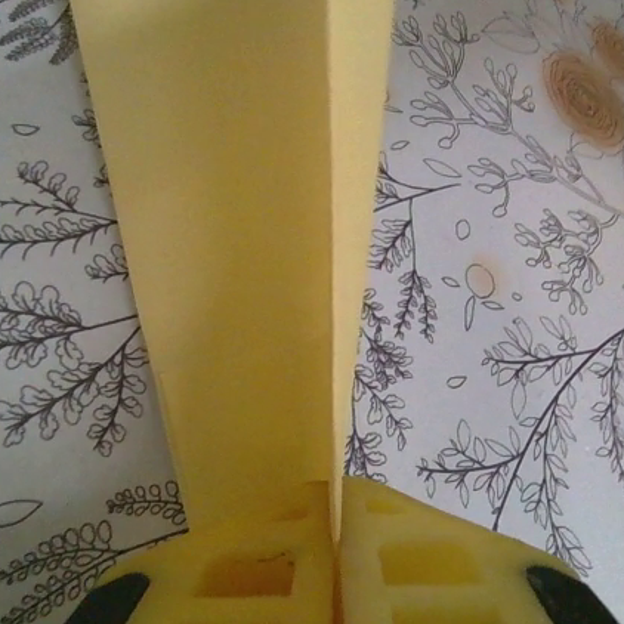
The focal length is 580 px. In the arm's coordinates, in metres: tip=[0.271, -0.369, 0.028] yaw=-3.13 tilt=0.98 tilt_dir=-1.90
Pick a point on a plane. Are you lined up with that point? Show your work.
Plane: pixel (240, 207)
Going straight down, the gripper lands at: (311, 512)
Offset right in the picture ≈ -0.022 m
Offset up in the picture ≈ 0.048 m
Picture right, in the arm's axes = (cos(yaw), sin(yaw)) = (cos(-3.13), sin(-3.13)) = (-1.000, -0.012)
Picture up, in the arm's axes = (-sin(yaw), cos(yaw)) = (0.012, -1.000)
Move = offset right × picture right + offset up × picture up = -0.022 × (-1.000, -0.012) + 0.048 × (0.012, -1.000) = (0.023, -0.048) m
New position = tip + move = (0.271, -0.369) + (0.023, -0.048) = (0.294, -0.417) m
Length of the move = √(0.023² + (-0.048)²) = 0.053 m
Lined up (within 0.02 m)? 0.053 ≥ 0.02, so no
